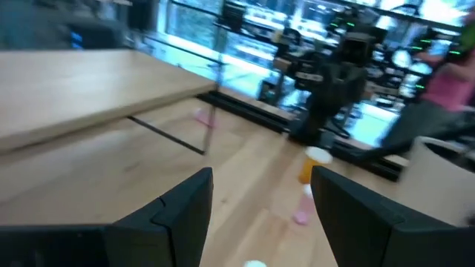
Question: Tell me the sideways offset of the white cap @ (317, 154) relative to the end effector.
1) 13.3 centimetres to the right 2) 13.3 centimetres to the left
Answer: 1

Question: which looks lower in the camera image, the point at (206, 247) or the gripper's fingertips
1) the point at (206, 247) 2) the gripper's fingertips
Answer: 1

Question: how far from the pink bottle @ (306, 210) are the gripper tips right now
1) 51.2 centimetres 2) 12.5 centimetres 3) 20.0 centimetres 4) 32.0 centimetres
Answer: 4

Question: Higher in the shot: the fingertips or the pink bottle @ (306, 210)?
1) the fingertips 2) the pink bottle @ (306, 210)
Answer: 1

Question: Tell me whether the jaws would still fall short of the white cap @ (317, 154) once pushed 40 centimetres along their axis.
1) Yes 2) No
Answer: 2

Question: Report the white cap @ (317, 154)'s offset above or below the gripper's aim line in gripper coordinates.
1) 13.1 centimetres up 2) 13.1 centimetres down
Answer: 2

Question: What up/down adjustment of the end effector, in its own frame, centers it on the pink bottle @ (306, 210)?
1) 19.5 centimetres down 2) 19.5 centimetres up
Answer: 1

